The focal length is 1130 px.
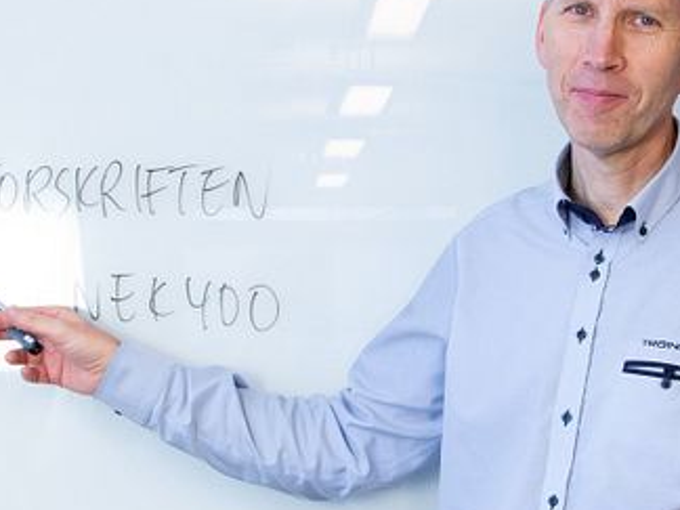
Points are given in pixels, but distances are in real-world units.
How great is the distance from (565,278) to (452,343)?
0.52 ft

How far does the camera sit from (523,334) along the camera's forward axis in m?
1.35

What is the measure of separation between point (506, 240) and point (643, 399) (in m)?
0.26

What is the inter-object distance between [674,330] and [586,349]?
96mm

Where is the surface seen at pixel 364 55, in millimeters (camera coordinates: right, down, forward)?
(32, -275, 1578)

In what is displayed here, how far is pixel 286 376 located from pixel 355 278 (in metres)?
0.17

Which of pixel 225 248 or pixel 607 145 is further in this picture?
pixel 225 248

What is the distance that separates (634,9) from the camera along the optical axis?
1287mm

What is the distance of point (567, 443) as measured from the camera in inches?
50.6

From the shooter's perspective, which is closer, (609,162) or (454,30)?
(609,162)

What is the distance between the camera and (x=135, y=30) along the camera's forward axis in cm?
154

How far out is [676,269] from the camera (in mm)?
1310

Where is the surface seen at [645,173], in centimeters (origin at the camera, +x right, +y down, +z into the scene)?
(35, -9, 135)

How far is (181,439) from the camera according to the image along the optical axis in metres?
1.43

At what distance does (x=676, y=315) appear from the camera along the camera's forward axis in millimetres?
1291

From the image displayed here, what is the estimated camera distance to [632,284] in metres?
1.31

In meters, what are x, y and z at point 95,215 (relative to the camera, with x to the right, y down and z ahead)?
(-0.33, -0.05, 1.52)

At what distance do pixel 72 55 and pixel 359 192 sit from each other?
436 mm

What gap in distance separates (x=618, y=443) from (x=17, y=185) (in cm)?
83

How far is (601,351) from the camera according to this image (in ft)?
4.26

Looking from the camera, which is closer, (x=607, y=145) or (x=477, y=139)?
(x=607, y=145)
